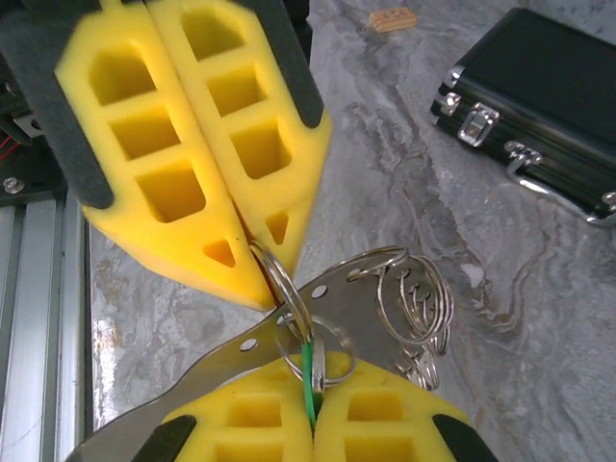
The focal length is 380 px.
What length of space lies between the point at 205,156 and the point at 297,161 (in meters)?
0.018

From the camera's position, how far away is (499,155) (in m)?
0.375

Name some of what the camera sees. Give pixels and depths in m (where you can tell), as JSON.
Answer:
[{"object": "metal strip", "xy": [350, 296]}, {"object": "green key", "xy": [308, 371], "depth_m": 0.073}]

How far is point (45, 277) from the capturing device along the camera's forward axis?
274mm

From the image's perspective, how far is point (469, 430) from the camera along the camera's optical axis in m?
0.058

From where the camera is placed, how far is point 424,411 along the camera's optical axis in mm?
64

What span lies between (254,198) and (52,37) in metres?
0.046

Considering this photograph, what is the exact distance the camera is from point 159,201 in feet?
0.250

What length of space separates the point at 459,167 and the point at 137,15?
36.0 centimetres

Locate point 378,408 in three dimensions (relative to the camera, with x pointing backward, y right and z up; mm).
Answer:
(-72, 13, -34)

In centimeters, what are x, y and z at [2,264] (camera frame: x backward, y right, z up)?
(-27.6, -22.8, -2.4)

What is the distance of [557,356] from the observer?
0.914 feet

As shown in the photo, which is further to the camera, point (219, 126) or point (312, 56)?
point (312, 56)

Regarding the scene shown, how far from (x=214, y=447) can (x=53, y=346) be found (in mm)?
251

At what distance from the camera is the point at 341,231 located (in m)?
0.321

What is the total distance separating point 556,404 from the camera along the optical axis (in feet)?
0.850

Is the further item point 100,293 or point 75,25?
point 100,293

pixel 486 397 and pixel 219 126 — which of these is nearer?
pixel 219 126
